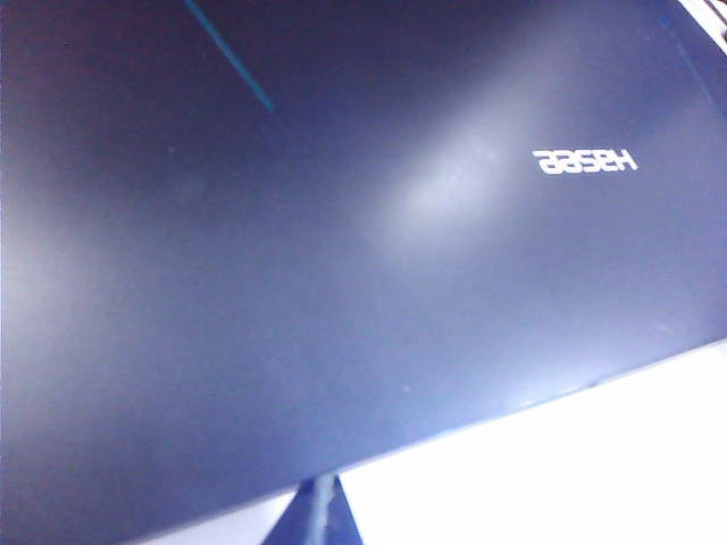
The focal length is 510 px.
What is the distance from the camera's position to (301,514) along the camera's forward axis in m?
0.080

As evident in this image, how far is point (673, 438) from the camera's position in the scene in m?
0.194

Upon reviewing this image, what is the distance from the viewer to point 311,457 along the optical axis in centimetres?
9.3

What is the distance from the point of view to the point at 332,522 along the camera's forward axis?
7.8cm

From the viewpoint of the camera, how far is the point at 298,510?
0.081 meters

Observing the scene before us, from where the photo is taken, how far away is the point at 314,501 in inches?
3.25

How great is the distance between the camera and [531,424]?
0.174 meters
